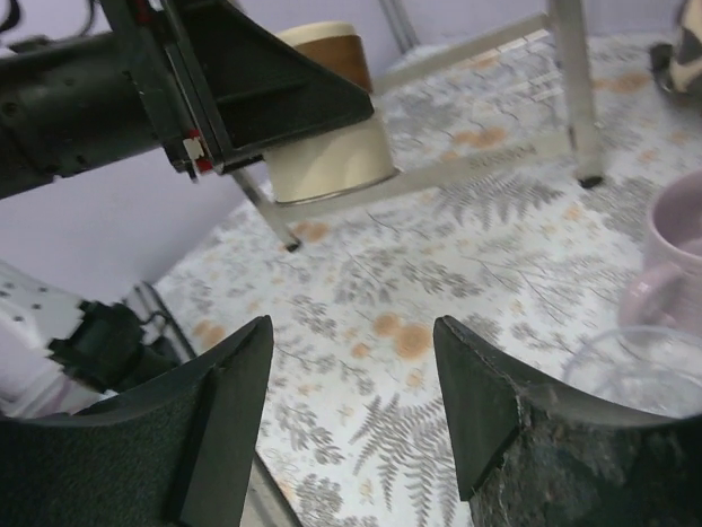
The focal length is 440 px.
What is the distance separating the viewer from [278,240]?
0.67 m

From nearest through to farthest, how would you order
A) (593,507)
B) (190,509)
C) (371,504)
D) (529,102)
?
(593,507), (190,509), (371,504), (529,102)

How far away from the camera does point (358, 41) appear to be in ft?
0.75

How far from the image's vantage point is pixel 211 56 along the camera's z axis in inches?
7.50

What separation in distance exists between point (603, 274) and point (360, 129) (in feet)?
0.89

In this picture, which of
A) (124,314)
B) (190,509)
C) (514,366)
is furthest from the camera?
(124,314)

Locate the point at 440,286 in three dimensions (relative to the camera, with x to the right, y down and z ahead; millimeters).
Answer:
(93, 23, 457)

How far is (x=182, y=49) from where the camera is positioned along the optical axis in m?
0.17

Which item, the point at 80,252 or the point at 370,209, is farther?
the point at 80,252

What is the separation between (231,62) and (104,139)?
0.07 meters

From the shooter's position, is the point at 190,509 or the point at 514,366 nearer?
the point at 190,509

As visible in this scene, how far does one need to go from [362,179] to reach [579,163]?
30.9cm

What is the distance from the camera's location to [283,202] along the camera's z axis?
24.2 centimetres

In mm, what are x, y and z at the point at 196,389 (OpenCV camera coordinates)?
(-30, 24, 84)

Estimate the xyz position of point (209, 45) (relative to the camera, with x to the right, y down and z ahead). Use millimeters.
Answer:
(-61, -93, 190)

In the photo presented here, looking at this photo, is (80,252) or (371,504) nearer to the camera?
(371,504)

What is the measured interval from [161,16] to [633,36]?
2.059ft

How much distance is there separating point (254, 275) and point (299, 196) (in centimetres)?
42.4

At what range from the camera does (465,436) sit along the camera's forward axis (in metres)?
0.11

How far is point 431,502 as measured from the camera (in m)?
0.32

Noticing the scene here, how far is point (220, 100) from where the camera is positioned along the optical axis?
185 millimetres

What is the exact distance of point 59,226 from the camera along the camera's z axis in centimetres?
70.4

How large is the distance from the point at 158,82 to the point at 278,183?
0.247ft
